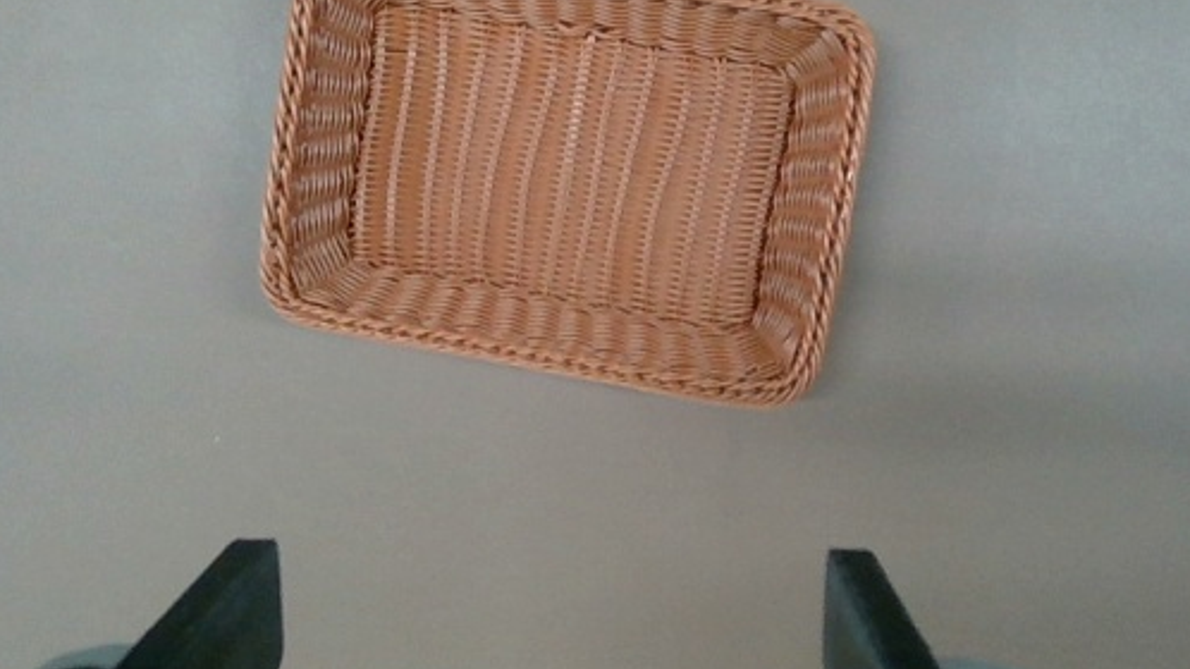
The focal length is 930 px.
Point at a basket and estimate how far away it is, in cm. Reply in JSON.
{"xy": [553, 161], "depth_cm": 60.7}
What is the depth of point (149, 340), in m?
0.625
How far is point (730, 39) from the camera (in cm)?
58.0
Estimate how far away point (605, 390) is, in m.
0.624
